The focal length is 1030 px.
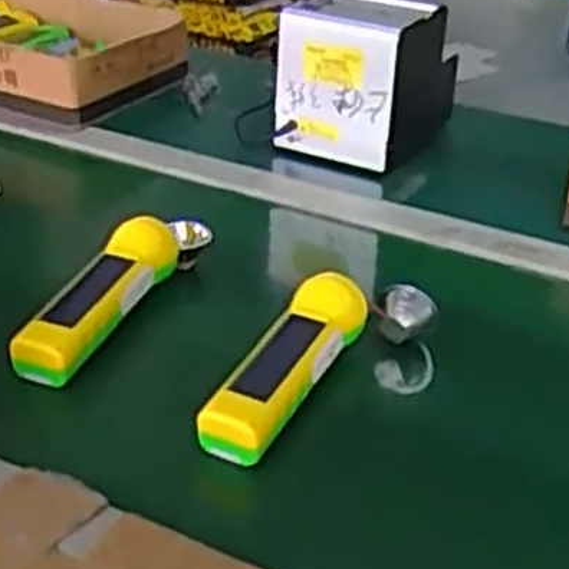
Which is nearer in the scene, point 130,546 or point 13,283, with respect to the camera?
point 130,546

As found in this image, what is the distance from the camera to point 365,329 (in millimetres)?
747

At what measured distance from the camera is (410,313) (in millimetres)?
734

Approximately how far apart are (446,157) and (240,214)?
213 mm

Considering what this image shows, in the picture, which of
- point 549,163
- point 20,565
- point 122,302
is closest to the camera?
point 20,565

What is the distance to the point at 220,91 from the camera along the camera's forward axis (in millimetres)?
1161

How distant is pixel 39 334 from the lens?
2.230 ft

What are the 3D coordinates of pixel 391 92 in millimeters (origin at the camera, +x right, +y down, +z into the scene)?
(100, -179, 951)

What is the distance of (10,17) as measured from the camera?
1238 millimetres

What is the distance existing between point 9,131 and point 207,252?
13.84 inches

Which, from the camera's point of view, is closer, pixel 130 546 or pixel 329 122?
pixel 130 546

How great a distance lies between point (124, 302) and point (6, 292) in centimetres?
20.9

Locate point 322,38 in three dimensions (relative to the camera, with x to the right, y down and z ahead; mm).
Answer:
(35, -228, 940)

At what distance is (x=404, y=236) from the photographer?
2.890 ft

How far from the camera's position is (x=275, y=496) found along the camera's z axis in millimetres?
887

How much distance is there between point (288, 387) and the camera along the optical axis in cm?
64.4

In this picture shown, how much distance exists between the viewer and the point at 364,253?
3.379 feet

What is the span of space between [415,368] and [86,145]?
1.491 ft

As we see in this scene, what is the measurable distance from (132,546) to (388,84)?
53.2 cm

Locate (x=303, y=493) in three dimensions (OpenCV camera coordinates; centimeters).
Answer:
(1.6, 17.6, 89.4)

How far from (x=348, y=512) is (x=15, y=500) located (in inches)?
15.05

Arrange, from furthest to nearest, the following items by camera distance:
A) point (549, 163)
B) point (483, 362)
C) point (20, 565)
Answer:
point (549, 163)
point (483, 362)
point (20, 565)
